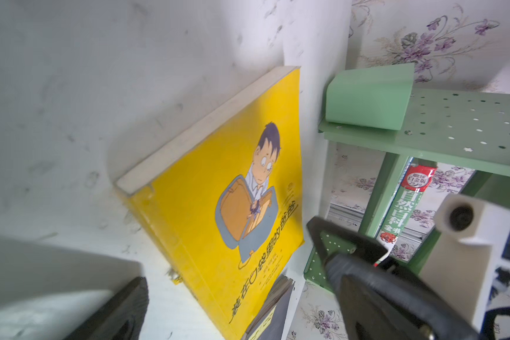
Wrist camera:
If they were matching objects, which would take up more pixels in this wrist-camera shot, the yellow label at (255, 335) or the yellow book at (212, 193)?
(A) the yellow book (B) the yellow label
Answer: A
Which would a lidar pulse from the camera bounce back from later: the yellow book at (212, 193) or the yellow label at (255, 335)?
(A) the yellow book (B) the yellow label
Answer: B
